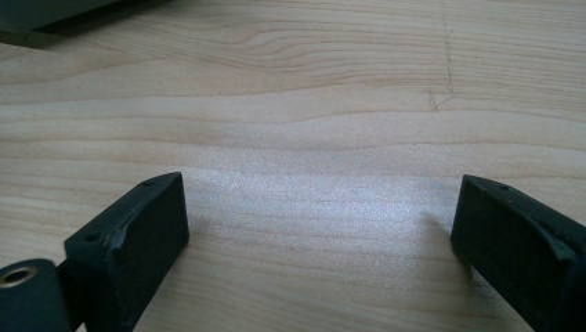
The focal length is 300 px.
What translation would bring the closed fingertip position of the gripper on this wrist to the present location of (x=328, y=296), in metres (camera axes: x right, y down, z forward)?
(0.006, 0.048, 0.012)

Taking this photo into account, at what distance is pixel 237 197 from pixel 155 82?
9.3 centimetres

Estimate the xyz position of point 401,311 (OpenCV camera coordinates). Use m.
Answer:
(0.044, 0.059, 0.121)

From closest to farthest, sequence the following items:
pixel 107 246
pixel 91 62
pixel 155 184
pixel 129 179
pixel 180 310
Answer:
1. pixel 107 246
2. pixel 155 184
3. pixel 180 310
4. pixel 129 179
5. pixel 91 62

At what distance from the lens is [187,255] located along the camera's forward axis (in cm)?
13.3

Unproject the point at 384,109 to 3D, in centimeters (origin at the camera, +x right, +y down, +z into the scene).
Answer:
(5.1, -3.1, 16.7)

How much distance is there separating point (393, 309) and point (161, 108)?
0.155m

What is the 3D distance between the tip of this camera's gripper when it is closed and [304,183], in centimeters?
3.6

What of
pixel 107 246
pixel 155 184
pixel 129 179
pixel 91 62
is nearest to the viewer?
pixel 107 246

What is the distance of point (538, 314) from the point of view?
68mm

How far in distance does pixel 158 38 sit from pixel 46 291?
7.24 inches

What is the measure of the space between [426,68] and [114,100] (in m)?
0.186

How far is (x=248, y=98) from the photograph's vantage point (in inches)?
6.80

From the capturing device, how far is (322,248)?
133 millimetres

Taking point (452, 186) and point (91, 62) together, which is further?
point (91, 62)

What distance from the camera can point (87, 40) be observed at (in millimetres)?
198

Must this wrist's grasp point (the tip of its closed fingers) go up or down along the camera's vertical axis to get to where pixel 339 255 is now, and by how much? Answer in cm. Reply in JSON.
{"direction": "down", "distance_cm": 3.3}

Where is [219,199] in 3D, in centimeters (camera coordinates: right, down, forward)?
(-3.5, 1.6, 14.5)

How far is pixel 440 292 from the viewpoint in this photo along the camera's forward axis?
12.4cm

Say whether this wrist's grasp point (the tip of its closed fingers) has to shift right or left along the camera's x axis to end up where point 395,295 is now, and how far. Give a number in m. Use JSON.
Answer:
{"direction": "right", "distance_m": 0.034}

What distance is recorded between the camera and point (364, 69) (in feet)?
0.593

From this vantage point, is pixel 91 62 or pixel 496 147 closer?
pixel 496 147

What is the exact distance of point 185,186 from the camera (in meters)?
0.149

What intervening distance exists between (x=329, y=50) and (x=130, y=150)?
5.13 inches

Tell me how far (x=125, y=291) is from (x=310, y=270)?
0.259 feet

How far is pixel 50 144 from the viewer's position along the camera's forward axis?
16.2 cm

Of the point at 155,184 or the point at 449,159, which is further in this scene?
the point at 449,159
